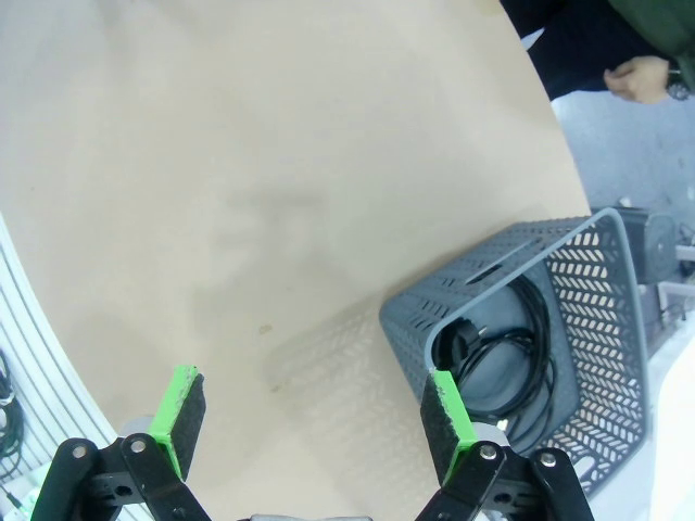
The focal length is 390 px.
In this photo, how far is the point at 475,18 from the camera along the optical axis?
1.211 ft

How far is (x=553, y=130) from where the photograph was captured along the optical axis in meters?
0.41

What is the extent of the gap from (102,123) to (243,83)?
0.14 m

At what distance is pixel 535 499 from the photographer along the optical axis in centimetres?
8.0

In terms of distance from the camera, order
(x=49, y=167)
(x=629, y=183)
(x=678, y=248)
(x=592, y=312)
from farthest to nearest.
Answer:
(x=629, y=183) > (x=678, y=248) > (x=592, y=312) > (x=49, y=167)

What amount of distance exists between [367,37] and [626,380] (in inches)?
18.16

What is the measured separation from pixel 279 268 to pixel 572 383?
39.8 centimetres

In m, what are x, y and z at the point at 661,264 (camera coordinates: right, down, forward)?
(1.185, -0.018, 1.148)

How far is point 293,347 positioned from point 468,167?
24.9cm

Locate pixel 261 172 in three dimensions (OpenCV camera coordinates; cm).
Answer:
(-7.6, -8.5, 33.5)

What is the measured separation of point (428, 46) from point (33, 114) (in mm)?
407

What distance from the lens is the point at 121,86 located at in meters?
0.29

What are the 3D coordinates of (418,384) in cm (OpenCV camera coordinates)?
(6.2, 10.0, 32.8)

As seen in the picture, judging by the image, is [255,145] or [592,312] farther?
[592,312]

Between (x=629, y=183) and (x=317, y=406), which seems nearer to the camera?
(x=317, y=406)

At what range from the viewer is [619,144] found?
1.54 m

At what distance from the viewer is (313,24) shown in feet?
1.08

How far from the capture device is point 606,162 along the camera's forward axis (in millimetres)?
1519

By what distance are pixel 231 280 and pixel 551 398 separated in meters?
0.38

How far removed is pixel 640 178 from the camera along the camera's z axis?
159.3cm

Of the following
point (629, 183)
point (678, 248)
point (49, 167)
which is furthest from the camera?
point (629, 183)

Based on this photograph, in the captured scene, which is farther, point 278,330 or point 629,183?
point 629,183

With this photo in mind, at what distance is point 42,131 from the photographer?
0.913 ft
